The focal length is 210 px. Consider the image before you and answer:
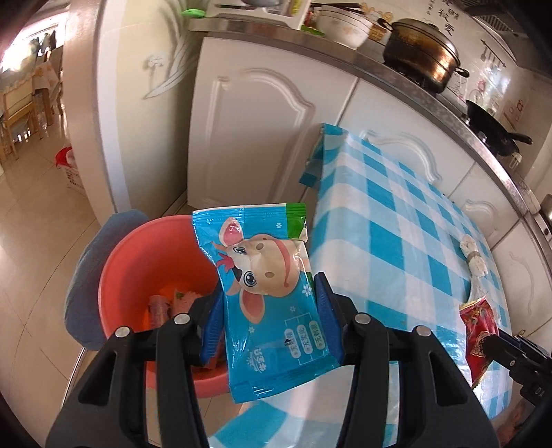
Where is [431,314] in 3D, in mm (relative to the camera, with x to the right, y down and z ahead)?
(183, 103, 176)

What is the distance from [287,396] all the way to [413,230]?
280 mm

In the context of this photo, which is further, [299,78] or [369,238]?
[299,78]

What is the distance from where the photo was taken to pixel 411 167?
0.466 meters

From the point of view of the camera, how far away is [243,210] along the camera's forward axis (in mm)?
128

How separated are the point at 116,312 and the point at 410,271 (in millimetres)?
357

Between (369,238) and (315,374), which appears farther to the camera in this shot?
(369,238)

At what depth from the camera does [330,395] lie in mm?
107

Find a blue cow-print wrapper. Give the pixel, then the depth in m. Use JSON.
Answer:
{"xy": [266, 276], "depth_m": 0.113}

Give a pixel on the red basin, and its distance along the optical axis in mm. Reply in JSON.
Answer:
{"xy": [138, 262], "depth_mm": 256}

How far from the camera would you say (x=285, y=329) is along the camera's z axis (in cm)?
9.8

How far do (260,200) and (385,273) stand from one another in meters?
0.542

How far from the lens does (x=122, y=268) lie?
22.0cm

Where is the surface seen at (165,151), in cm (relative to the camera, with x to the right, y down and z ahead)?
(-36.8, -25.2, 63.0)

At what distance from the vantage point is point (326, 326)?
0.090 meters

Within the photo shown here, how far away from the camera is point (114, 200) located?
451 millimetres

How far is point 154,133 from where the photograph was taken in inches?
20.81

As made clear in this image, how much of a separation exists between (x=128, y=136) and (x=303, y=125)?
18.26 inches

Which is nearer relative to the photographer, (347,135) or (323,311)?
(323,311)
